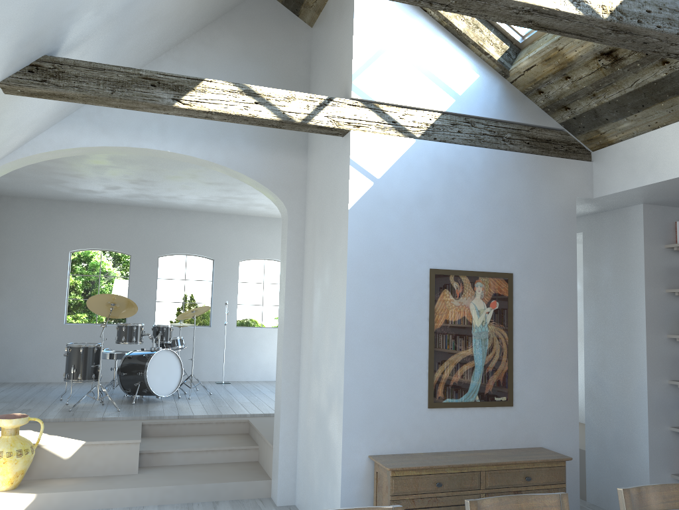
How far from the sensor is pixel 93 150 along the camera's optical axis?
5147mm

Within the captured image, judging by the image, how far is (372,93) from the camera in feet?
14.7

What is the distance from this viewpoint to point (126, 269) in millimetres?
9990

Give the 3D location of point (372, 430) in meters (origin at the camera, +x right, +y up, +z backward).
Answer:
(0.24, -1.27, -4.25)

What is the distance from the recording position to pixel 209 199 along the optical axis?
9206mm

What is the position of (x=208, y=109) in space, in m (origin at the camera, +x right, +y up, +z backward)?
(-0.91, 1.02, -4.10)

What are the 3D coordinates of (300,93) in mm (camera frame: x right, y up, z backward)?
(-285, 1188, -4327)

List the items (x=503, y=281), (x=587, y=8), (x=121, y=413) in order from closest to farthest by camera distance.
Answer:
(x=587, y=8), (x=503, y=281), (x=121, y=413)

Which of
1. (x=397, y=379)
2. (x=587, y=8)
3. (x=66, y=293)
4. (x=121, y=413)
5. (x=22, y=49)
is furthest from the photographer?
(x=66, y=293)

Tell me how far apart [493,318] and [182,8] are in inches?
137

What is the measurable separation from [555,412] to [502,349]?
70cm

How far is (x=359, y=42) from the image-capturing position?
4492 mm

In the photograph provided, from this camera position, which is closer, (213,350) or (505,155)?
(505,155)

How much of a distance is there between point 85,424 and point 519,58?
18.3 ft

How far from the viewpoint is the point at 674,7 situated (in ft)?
9.38

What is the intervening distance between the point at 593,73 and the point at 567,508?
3.17 metres

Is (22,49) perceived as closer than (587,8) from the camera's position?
No

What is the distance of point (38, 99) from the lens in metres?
4.31

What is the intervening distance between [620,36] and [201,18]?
362 centimetres

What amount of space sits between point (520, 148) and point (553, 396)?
204 cm

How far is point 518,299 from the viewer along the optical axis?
4.73m

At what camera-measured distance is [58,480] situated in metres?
5.30

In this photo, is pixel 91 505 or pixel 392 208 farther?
pixel 91 505
